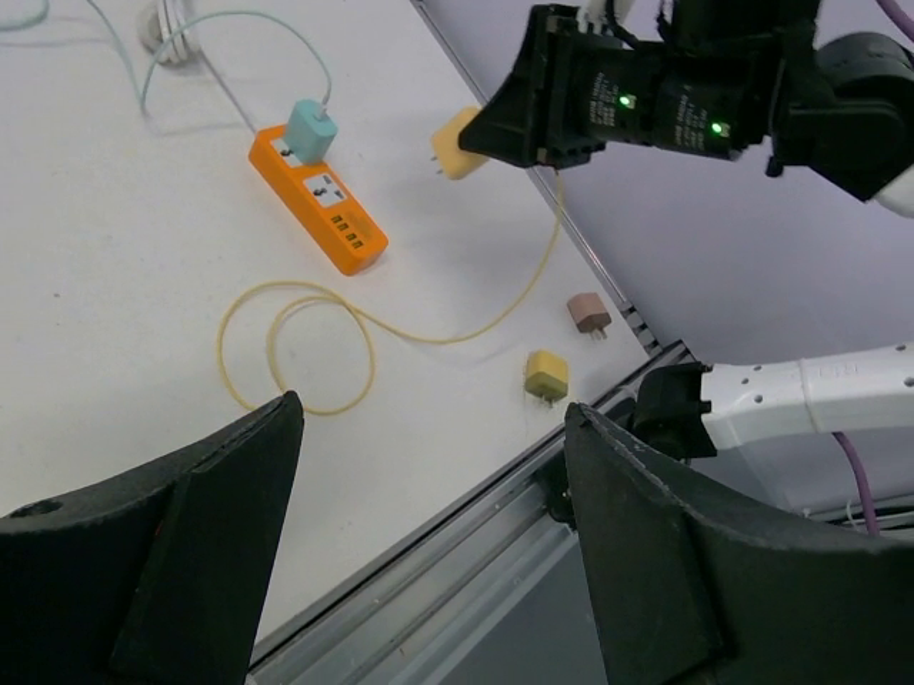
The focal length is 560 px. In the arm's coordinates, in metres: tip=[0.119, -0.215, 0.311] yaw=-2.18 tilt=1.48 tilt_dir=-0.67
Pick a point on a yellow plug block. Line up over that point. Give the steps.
Yellow plug block: pixel (459, 163)
Spot straight below the gripper: (190, 581)
Offset right in the image ≈ 0.096 m
Offset up in the image ≈ 0.306 m
Image right, in the arm's axes = (cos(yaw), sin(yaw)) = (cos(-2.18), sin(-2.18)) = (-0.572, -0.820)
Image up, in the arm's axes = (-sin(yaw), cos(yaw)) = (0.820, -0.572)
Move = offset right * image right + offset up * image up = 0.096 * (-0.572, -0.820) + 0.306 * (0.820, -0.572) = (0.196, -0.254) m
New position = tip + move = (0.119, -0.215) + (0.196, -0.254) = (0.315, -0.469) m
Distance to move = sqrt(0.196^2 + (-0.254)^2) = 0.321 m
Lined up to begin with (within 0.02 m)? 0.321 >= 0.02, so no
